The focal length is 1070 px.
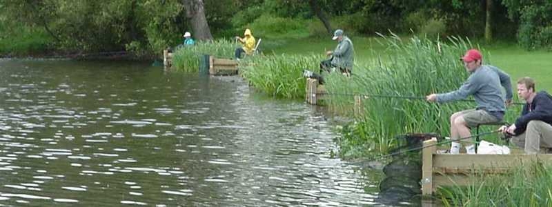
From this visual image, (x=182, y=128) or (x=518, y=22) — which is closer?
(x=182, y=128)

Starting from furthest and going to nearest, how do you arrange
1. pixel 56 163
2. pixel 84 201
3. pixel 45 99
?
pixel 45 99 > pixel 56 163 > pixel 84 201

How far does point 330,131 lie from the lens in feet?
58.9

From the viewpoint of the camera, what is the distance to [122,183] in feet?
41.5

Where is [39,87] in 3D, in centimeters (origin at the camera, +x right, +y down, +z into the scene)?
(-641, -42, 2909)

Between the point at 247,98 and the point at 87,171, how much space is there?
38.0 ft

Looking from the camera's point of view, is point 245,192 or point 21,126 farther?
point 21,126

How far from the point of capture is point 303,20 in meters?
55.9

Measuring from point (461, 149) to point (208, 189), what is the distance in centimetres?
291

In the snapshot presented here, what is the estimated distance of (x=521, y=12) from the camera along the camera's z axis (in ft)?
128

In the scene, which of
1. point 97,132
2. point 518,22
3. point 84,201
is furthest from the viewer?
point 518,22

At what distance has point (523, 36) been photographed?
38438 millimetres

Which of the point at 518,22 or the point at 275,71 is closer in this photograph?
the point at 275,71

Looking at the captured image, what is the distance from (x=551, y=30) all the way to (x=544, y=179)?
2869 cm

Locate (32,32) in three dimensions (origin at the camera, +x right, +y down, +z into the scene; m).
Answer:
(-12.45, -3.64, 54.75)

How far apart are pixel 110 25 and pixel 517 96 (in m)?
35.4

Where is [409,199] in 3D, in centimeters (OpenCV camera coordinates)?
(145, 104, 1164)

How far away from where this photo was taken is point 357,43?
1790 inches

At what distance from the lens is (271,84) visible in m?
25.4

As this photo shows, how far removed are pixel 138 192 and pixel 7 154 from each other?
3.83 m

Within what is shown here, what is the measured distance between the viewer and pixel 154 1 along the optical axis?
149 feet

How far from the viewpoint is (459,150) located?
12.1m

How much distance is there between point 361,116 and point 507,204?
660 cm
